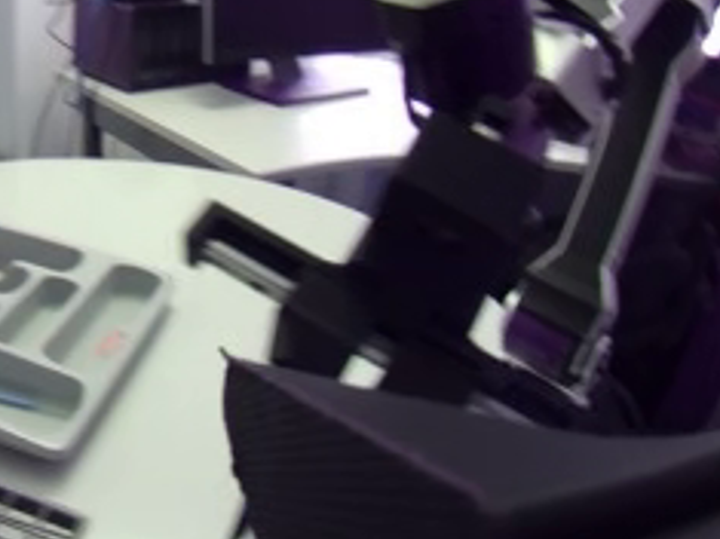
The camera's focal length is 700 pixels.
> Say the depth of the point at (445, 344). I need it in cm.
22.8
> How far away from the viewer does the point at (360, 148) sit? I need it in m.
1.279
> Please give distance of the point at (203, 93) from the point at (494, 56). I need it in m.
1.350
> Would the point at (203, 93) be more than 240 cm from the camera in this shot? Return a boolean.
False
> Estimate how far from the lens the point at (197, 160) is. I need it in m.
1.195
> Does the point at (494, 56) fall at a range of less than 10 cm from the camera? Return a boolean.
False
